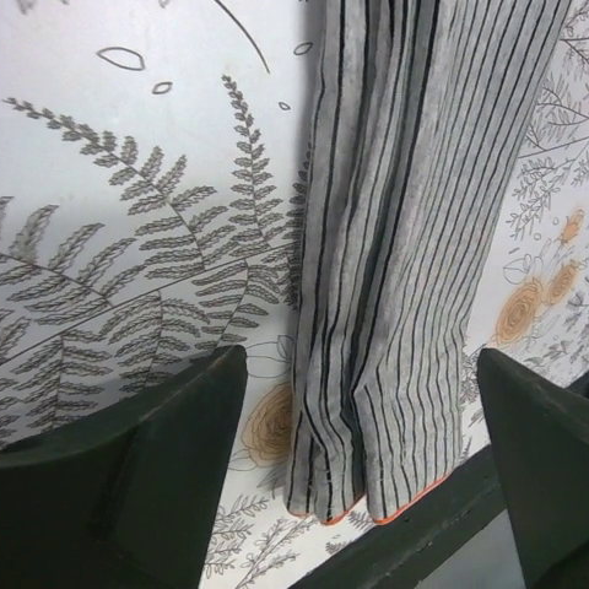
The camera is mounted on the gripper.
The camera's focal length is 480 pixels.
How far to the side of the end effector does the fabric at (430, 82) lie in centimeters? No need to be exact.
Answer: 2 cm to the right
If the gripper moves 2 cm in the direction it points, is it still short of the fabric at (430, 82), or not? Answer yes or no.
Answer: Yes
